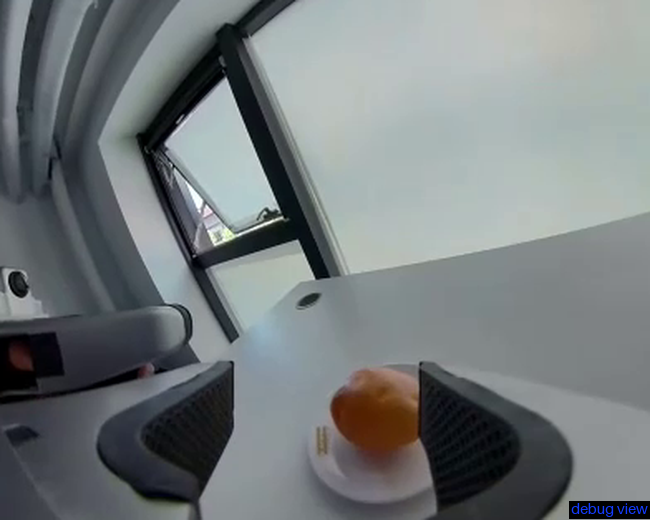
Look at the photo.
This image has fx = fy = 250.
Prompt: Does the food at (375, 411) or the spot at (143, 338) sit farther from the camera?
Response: The food at (375, 411)

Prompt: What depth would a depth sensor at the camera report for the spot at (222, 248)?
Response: 1.271 meters

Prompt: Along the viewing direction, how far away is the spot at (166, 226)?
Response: 1.333 meters

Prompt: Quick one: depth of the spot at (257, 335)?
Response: 0.513 meters

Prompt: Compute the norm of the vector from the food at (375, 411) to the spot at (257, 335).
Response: 0.379 meters

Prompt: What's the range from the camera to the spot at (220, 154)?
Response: 1.207 meters

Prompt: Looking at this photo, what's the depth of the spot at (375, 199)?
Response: 0.887 meters

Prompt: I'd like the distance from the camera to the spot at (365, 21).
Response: 0.610 meters

